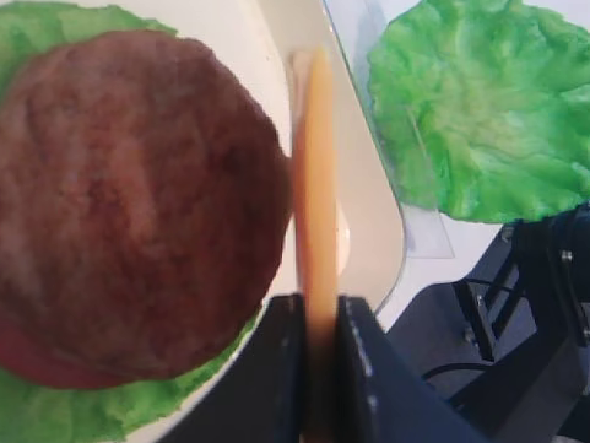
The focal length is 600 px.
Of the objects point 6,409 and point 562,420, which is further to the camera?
point 562,420

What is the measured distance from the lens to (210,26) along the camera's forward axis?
215 mm

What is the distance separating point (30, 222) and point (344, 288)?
161 millimetres

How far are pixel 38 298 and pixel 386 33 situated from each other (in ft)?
0.636

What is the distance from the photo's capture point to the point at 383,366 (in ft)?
0.294

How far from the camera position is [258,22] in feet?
0.759

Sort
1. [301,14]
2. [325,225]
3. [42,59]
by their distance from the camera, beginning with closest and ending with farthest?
1. [325,225]
2. [42,59]
3. [301,14]

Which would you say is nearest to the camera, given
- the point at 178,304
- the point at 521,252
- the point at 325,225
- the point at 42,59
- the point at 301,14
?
the point at 325,225

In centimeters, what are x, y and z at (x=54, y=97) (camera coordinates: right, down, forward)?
(-5.2, -2.7, 13.2)

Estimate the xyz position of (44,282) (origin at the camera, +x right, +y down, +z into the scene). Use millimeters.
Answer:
(-53, 13, 132)

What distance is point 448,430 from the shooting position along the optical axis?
0.074 meters

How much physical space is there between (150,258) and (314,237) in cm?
6.1

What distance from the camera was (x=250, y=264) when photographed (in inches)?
6.86

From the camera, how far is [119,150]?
142 millimetres

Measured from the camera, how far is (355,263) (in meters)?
0.270

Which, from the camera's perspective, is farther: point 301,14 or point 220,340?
point 301,14

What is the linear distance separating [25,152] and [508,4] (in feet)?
0.636

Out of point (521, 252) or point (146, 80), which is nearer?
point (146, 80)

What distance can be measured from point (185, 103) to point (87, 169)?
0.032m

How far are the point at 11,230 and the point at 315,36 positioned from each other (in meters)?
0.144

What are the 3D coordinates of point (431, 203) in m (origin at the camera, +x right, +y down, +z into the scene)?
(0.064, -0.009, 0.280)

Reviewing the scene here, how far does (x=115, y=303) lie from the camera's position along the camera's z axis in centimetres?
14.4

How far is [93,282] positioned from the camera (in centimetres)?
14.0
